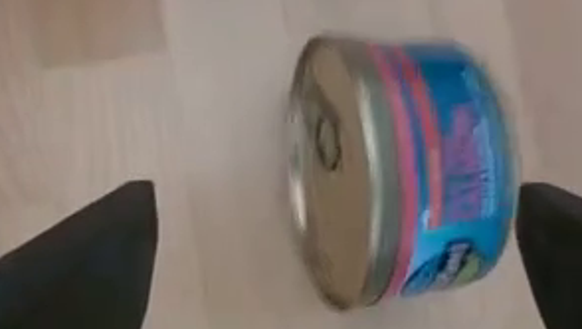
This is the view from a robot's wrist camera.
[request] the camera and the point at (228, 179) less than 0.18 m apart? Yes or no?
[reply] No.
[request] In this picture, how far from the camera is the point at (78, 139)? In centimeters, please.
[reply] About 23.2 cm.
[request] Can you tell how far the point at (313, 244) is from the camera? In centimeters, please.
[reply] The point at (313, 244) sits about 22.7 cm away.
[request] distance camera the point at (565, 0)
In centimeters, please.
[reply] Roughly 26.9 cm.
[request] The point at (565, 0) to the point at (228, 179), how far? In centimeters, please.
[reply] roughly 16.2 cm
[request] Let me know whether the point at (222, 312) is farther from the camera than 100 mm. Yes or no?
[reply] Yes.
